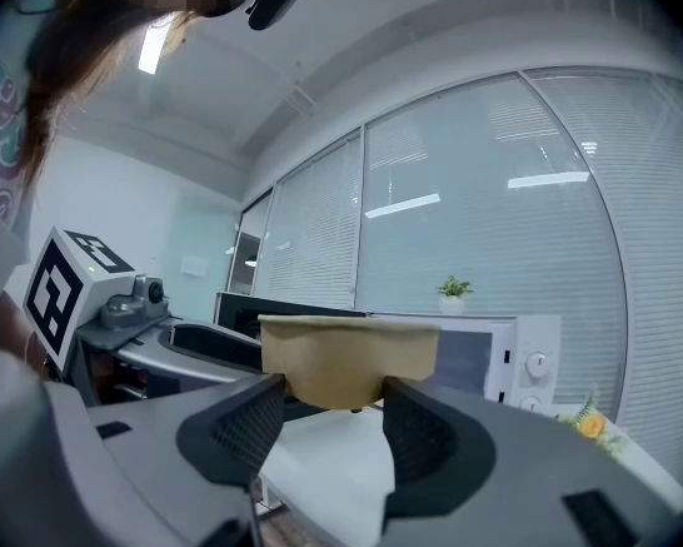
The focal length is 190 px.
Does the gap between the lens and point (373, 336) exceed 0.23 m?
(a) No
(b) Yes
a
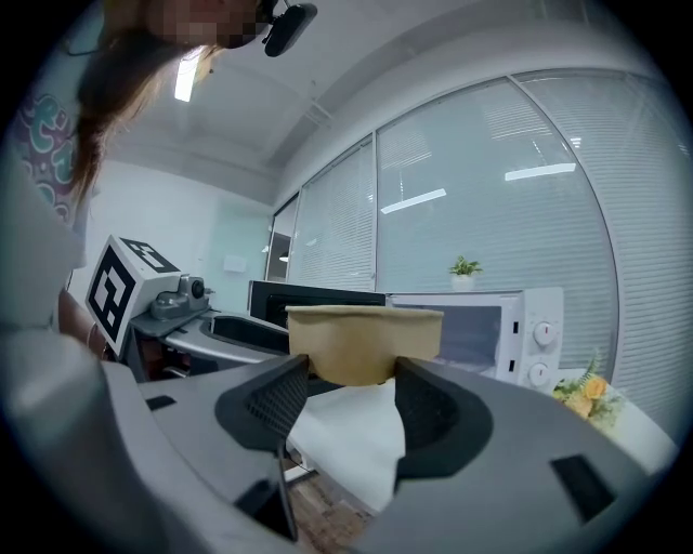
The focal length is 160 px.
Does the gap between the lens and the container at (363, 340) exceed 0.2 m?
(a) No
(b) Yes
a
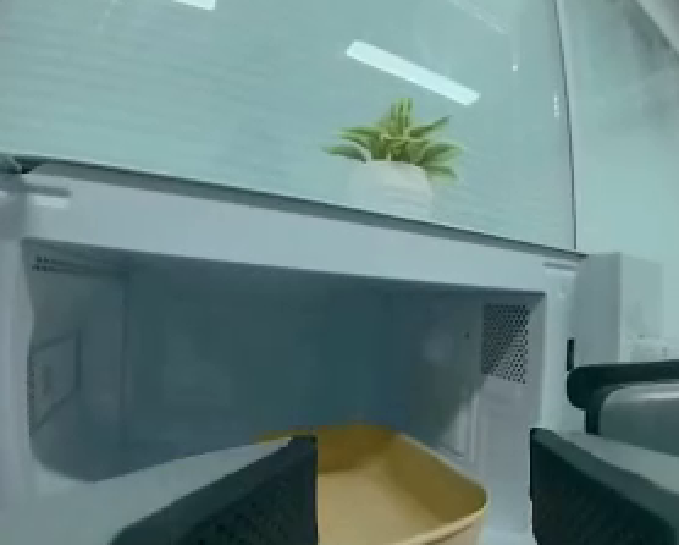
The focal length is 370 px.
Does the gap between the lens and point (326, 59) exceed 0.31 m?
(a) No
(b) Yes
b
